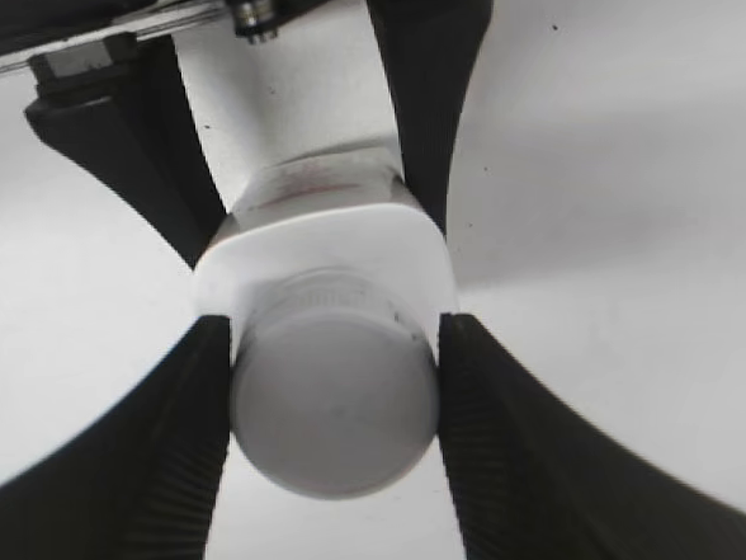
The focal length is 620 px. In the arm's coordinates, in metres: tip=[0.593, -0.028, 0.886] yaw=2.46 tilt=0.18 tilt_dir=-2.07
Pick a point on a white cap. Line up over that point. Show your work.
White cap: at (334, 412)
Going straight down, the gripper lands at: (337, 362)
Offset right in the picture ≈ 0.000 m
Offset up in the picture ≈ -0.004 m
Picture right, in the arm's axes = (cos(yaw), sin(yaw)) = (cos(2.46), sin(2.46)) = (-0.777, 0.630)
Picture up, in the arm's axes = (-sin(yaw), cos(yaw)) = (-0.630, -0.777)
Move = offset right * picture right + offset up * picture up = 0.000 * (-0.777, 0.630) + (-0.004) * (-0.630, -0.777) = (0.003, 0.003) m
Target = tip + move = (0.593, -0.028) + (0.003, 0.003) = (0.596, -0.025) m
Length of the move = sqrt(0.003^2 + 0.003^2) = 0.004 m
Lined up to begin with (within 0.02 m)? 0.004 < 0.02, so yes
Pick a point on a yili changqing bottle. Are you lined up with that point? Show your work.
Yili changqing bottle: at (329, 246)
Going straight down, the gripper lands at: (337, 362)
Offset right in the picture ≈ -0.001 m
Offset up in the picture ≈ 0.020 m
Picture right, in the arm's axes = (cos(yaw), sin(yaw)) = (cos(2.46), sin(2.46)) = (-0.777, 0.630)
Picture up, in the arm's axes = (-sin(yaw), cos(yaw)) = (-0.630, -0.777)
Move = offset right * picture right + offset up * picture up = -0.001 * (-0.777, 0.630) + 0.020 * (-0.630, -0.777) = (-0.012, -0.016) m
Target = tip + move = (0.593, -0.028) + (-0.012, -0.016) = (0.581, -0.044) m
Length of the move = sqrt((-0.012)^2 + (-0.016)^2) = 0.02000 m
Lined up (within 0.02 m)? 0.02000 >= 0.02, so no
